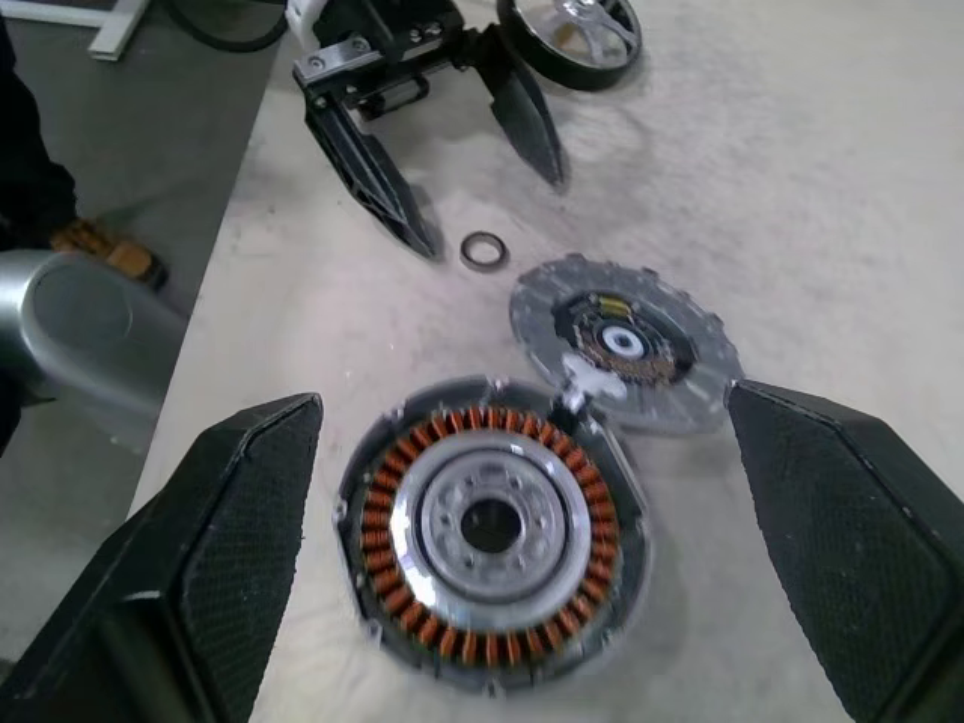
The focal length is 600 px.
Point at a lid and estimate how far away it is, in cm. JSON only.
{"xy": [625, 344], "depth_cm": 23.0}
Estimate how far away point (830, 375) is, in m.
0.251
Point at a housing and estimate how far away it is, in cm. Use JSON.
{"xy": [490, 526], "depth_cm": 17.8}
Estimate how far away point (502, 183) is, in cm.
28.8
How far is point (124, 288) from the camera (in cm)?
37.3
